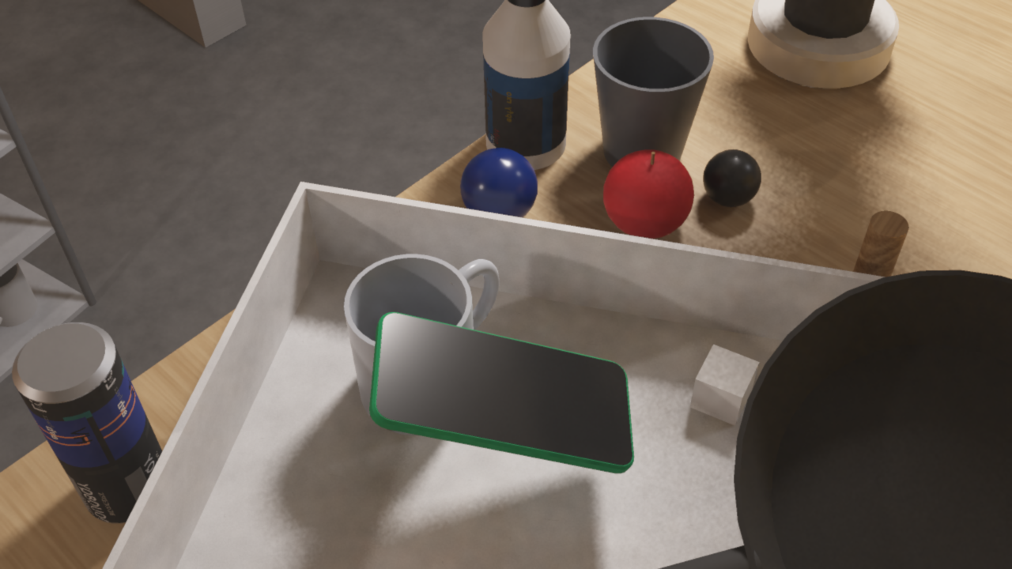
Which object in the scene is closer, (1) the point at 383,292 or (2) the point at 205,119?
(1) the point at 383,292

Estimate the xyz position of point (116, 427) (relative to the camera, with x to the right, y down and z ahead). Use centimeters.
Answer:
(-21.2, 7.8, 61.0)

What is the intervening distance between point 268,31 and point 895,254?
6.447 ft

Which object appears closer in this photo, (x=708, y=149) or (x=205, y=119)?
(x=708, y=149)

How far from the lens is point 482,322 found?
0.743m

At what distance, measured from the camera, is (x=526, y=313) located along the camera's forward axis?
774 mm

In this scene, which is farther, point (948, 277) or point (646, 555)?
point (646, 555)

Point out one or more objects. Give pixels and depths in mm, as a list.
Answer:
- cup (654, 66): 864 mm
- ball (499, 183): 791 mm

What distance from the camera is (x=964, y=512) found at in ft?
1.910

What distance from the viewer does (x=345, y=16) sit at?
97.93 inches

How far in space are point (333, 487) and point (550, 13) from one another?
360mm

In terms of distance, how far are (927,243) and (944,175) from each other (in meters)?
0.078

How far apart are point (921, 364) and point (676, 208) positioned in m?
0.225

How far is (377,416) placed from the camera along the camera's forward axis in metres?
0.591

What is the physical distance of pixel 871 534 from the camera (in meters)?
0.578

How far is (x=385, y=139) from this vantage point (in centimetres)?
221.9

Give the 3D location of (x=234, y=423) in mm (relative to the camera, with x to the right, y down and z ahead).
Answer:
(-170, 87, 701)

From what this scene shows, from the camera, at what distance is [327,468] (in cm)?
69.4
